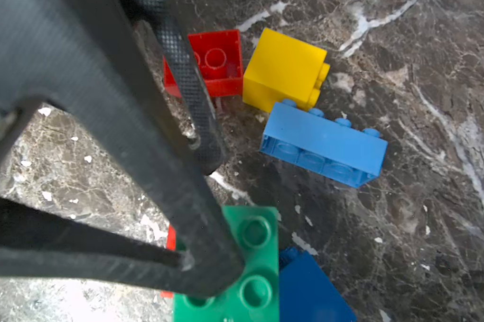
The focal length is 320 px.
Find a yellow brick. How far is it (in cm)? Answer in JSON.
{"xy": [288, 68], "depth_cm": 18.0}
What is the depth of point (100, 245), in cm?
7.5
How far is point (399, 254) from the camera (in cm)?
18.9
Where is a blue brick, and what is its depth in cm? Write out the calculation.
Pixel: (316, 143)
Opposite edges: (268, 123), (382, 164)
Span in pixels = √((382 - 268)² + (164 - 123)²) = 121 px
Real span ≈ 6.3 cm
Distance = focal length · real span / span in pixels = 320 · 6.3 / 121 = 16.7 cm
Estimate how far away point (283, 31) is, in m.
0.219
